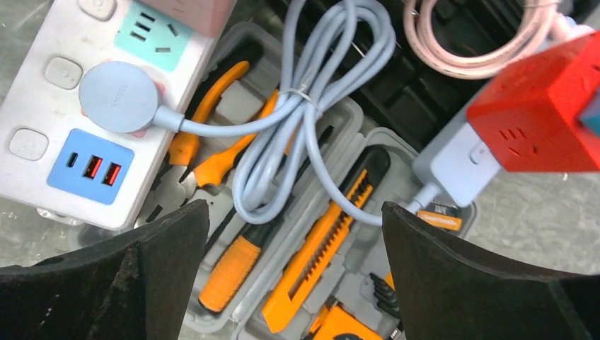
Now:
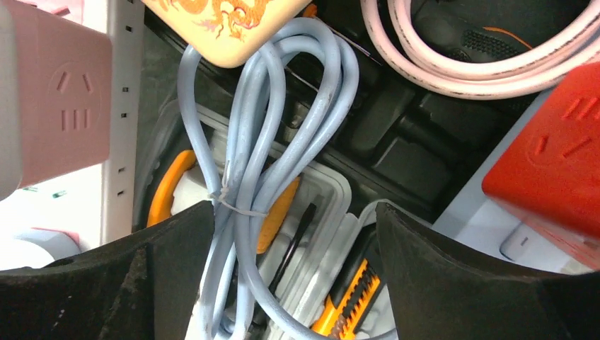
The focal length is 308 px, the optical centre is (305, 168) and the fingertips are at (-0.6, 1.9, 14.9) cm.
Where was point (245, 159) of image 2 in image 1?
[316, 71]
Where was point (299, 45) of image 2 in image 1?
[365, 14]
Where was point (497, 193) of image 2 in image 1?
[475, 114]
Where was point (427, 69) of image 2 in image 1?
[433, 53]
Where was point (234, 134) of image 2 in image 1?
[310, 52]
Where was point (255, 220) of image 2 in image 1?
[317, 113]
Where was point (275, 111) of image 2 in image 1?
[346, 45]
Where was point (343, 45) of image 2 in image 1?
[390, 22]
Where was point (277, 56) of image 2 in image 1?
[354, 12]
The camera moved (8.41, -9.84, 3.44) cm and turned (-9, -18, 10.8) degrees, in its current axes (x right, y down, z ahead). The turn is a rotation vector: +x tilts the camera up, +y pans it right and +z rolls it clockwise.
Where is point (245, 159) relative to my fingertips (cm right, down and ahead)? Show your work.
Match in image 1: (316, 71)
Lens distortion: small
Without the rotation = (316, 71) rotated by (9, 18, -10.8) degrees = (395, -3)
Shift in y = -3 - 159 = -162 px
Pixels from centre = -3 - 168 = -171 px
Depth = (focal length * move down - pixels from centre * move ahead) / shift = (308 * (-9.84) - (-171) * 3.44) / (-162) = (-3030.72 - (-588.24)) / (-162) = -2442.48 / (-162) = 15.1 cm
Right of the camera = (x - centre x) * depth / focal length = (245 - 305) * 15.1 / 308 = -2.9 cm
Down from the camera = (y - centre y) * depth / focal length = (159 - 168) * 15.1 / 308 = -0.4 cm
Offset = (right, down, depth) - fingertips = (-2.9, -0.4, 15.1) - (-0.6, 1.9, 14.9) = (-2.3, -2.3, 0.2) cm
Between the fingers? no
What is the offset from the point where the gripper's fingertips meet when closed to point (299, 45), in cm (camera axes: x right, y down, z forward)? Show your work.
Match in image 1: (365, 14)
Lens distortion: small
Without the rotation = (365, 14) rotated by (9, 18, -10.8) degrees = (445, -96)
Shift in x = 445 - 299 = 146 px
Pixels from centre = 445 - 305 = 140 px
Depth = (focal length * move right - pixels from centre * move ahead) / shift = (308 * 8.41 - 140 * 3.44) / 146 = (2590.28 - 481.6) / 146 = 2108.68 / 146 = 14.4 cm
Right of the camera = (x - centre x) * depth / focal length = (299 - 305) * 14.4 / 308 = -0.3 cm
Down from the camera = (y - centre y) * depth / focal length = (45 - 168) * 14.4 / 308 = -5.8 cm
Offset = (right, down, depth) - fingertips = (-0.3, -5.8, 14.4) - (-0.6, 1.9, 14.9) = (0.3, -7.7, -0.5) cm
Between the fingers? no
